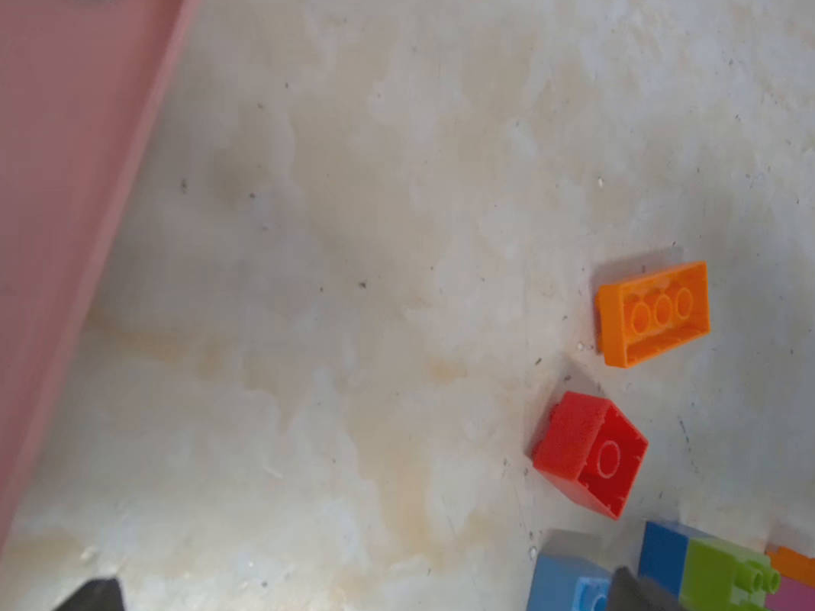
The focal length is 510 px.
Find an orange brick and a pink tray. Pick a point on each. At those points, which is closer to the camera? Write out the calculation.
Orange brick: pixel (653, 307), depth ≈ 21.2 cm
Pink tray: pixel (53, 69), depth ≈ 11.2 cm
Depths: 11.2 < 21.2
Answer: pink tray
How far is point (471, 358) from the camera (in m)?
0.180
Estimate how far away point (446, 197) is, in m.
0.172
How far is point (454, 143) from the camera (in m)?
0.172
